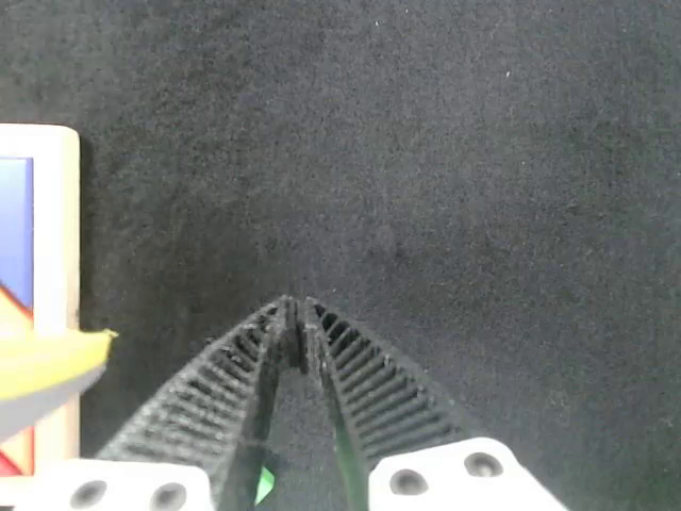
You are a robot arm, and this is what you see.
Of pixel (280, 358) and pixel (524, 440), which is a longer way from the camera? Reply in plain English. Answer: It's pixel (524, 440).
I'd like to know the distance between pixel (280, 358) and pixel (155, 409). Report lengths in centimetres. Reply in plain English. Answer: Looks like 3.5 centimetres.
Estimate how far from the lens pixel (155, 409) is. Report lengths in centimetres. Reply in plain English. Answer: 8.9 centimetres.
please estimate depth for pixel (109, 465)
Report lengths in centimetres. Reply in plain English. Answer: Looks like 7.6 centimetres.
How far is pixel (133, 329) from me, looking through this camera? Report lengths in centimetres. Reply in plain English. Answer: 16.1 centimetres.
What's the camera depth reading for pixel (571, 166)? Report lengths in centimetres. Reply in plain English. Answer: 16.8 centimetres from the camera.
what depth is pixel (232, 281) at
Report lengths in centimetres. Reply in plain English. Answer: About 16.3 centimetres.
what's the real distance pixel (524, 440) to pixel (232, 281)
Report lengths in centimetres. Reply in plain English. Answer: About 11.4 centimetres.
